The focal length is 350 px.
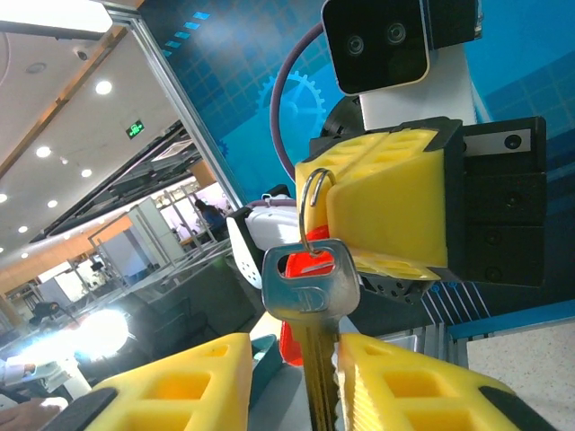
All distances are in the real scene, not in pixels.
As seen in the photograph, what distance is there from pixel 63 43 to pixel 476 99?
2.965 m

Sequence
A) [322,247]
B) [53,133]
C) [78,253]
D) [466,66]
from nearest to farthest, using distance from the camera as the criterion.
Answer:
[322,247]
[466,66]
[53,133]
[78,253]

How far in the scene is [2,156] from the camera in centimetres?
347.8

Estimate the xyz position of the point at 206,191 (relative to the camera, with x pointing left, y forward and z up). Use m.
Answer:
(1.163, 4.959, 0.387)

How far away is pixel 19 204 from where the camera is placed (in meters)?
4.179

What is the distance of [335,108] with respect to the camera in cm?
25.8

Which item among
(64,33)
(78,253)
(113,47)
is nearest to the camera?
(64,33)

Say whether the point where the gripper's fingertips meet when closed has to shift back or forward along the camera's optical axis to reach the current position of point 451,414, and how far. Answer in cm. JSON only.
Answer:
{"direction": "back", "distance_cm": 3.5}

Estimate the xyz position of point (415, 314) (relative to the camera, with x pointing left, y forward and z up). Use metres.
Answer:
(-0.285, 0.788, -0.215)

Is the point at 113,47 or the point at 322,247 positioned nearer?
the point at 322,247

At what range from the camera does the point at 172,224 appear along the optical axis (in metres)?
4.880

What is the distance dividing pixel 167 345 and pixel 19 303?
2464mm

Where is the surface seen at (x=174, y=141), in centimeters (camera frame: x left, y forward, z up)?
(157.2, 483.8, 107.2)

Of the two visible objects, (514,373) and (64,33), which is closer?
(514,373)

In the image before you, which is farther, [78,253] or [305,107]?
[78,253]

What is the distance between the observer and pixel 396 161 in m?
0.100

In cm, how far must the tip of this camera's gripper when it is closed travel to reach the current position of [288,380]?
85.7

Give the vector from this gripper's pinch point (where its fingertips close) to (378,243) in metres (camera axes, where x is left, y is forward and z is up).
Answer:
(-0.023, 0.002, 0.028)

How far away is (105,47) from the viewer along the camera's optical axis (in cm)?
286.9

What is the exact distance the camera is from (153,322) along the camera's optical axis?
2974mm

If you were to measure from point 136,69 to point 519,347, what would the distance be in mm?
3768

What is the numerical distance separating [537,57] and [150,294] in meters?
3.400

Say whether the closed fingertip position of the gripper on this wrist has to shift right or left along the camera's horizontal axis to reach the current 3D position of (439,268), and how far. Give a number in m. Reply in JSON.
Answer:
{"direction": "right", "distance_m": 0.043}

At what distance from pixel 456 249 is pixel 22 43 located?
3047 millimetres

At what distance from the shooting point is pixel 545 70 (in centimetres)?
54.5

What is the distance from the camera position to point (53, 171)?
407.3cm

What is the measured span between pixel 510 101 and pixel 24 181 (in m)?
4.749
